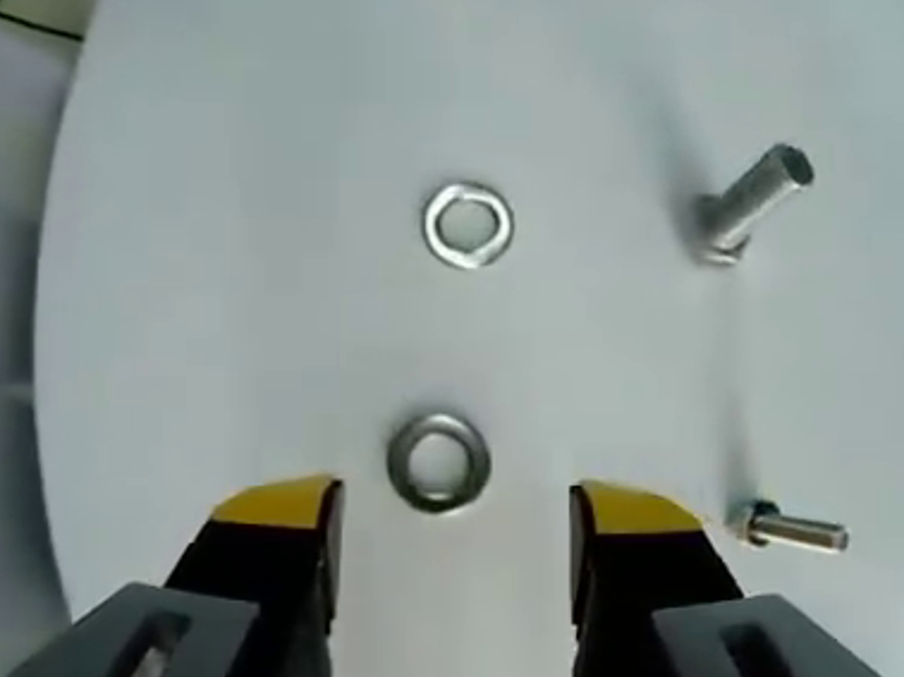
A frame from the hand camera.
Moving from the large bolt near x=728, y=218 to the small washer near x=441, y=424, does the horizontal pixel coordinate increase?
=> no
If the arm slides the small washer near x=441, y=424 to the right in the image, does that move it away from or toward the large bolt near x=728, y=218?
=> toward
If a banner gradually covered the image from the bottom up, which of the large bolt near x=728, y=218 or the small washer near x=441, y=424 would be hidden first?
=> the small washer
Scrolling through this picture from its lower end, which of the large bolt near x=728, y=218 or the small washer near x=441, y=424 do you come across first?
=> the small washer
